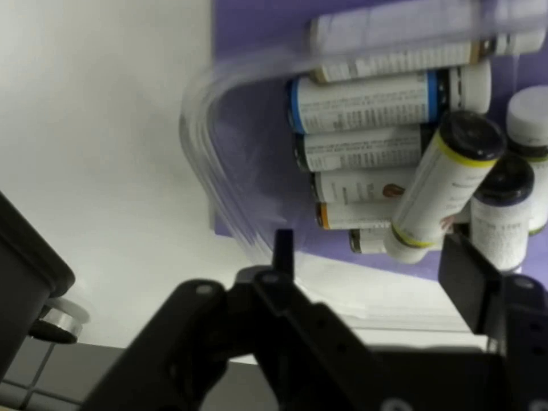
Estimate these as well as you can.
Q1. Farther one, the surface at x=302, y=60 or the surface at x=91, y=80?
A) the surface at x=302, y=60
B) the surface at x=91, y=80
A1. B) the surface at x=91, y=80

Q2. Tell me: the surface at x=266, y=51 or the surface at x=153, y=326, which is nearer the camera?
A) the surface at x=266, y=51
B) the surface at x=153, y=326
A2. B) the surface at x=153, y=326

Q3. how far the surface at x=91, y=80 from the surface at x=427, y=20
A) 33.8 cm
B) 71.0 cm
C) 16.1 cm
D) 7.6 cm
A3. C) 16.1 cm

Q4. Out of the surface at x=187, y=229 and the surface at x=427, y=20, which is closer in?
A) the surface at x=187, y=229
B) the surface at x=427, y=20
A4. B) the surface at x=427, y=20

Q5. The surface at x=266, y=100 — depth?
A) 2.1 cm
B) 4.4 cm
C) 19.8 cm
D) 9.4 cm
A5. C) 19.8 cm

